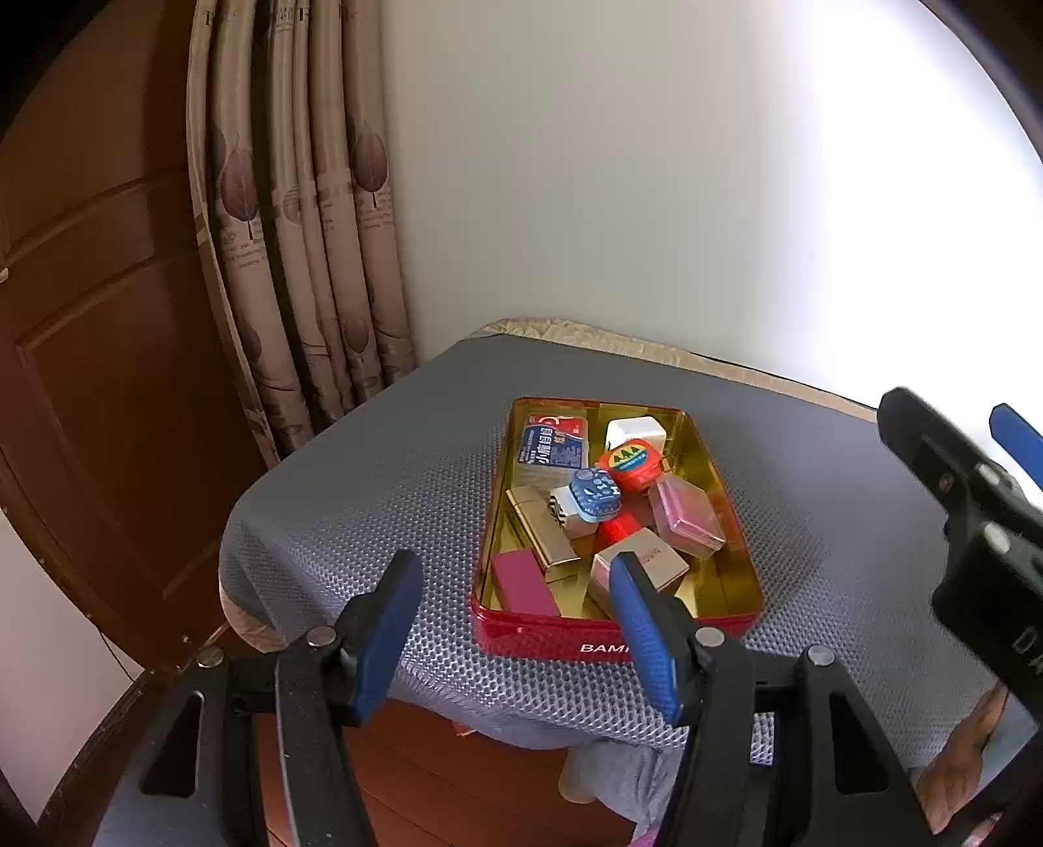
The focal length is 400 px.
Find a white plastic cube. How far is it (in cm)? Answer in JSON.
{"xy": [636, 432], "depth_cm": 36.4}
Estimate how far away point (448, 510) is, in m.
0.355
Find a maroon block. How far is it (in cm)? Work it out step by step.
Position in the image: (525, 590)
Edge pixels: (498, 598), (544, 578)
Apparent span = √((544 − 498)² + (598 − 578)²) = 50 px
Real span ≈ 3.4 cm
Distance from the camera = focal length × real span ÷ apparent span = 400 × 3.4 ÷ 50 = 27.2 cm
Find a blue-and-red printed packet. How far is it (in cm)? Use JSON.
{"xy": [553, 444], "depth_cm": 36.9}
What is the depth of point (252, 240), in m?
0.530
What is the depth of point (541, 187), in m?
0.624
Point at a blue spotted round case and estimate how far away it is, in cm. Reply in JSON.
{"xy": [595, 494], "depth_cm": 28.9}
